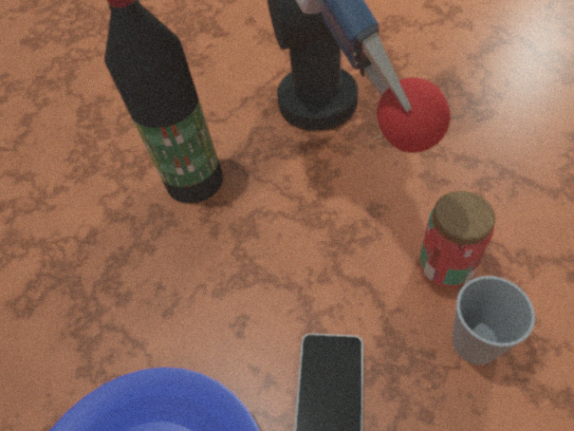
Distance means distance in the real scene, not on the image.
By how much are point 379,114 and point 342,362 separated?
0.291 m

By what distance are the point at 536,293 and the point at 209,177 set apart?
0.461 meters

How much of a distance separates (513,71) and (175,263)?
652 mm

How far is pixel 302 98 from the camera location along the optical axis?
30.15 inches

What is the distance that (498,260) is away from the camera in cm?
61.1

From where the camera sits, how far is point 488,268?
60.7 centimetres

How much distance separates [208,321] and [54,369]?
18.9cm

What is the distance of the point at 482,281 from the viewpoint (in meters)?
0.504

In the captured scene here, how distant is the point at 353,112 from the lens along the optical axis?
0.783 metres

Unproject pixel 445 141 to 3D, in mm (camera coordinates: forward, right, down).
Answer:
(738, 249, -116)

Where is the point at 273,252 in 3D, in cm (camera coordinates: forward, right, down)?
(65.3, -1.8, 5.0)

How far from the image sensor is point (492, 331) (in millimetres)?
555

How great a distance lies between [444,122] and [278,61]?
557 millimetres

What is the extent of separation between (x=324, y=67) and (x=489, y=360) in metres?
0.457

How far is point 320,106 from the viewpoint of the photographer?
76.0 cm

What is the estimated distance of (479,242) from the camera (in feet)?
1.688

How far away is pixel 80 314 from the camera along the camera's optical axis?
2.061ft

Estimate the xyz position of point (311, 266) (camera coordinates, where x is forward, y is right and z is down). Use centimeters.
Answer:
(63.5, 3.3, 6.7)
